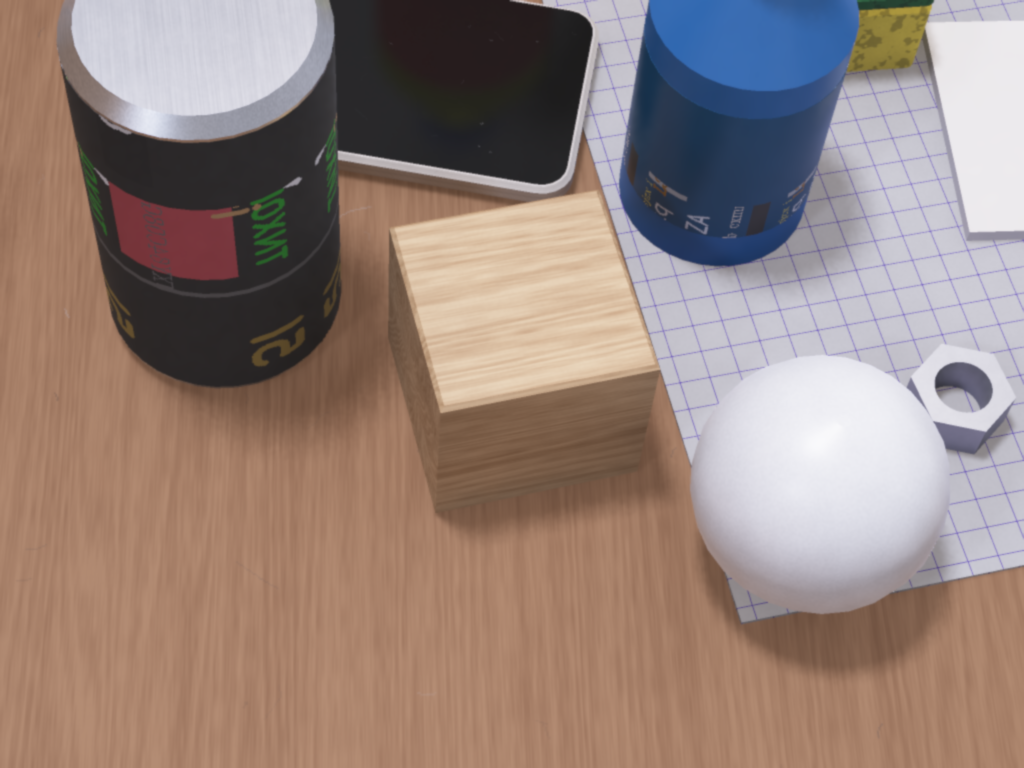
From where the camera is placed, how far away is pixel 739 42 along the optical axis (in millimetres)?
541

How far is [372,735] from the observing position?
53.9cm

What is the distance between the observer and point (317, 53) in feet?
1.633

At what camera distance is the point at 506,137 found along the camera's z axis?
627mm

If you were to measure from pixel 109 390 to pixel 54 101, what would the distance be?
0.341ft

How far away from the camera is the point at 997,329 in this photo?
0.612 m

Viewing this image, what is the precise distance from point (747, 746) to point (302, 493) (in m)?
0.138

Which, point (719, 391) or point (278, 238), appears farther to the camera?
point (719, 391)

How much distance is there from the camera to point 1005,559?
1.882ft

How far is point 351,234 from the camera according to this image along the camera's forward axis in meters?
0.618

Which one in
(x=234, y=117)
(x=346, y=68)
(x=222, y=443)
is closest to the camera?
(x=234, y=117)

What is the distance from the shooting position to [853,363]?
21.05 inches

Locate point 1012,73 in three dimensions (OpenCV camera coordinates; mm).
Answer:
(156, -97, 655)

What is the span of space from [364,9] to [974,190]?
194mm

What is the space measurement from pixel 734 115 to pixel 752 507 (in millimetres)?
109

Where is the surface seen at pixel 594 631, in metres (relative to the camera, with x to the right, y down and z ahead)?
(0.022, 0.066, 0.557)

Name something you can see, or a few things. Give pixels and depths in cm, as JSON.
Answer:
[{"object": "ball", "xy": [820, 484], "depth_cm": 51.1}, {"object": "block", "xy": [519, 349], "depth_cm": 53.3}]

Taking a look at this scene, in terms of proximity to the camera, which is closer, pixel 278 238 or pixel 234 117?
pixel 234 117
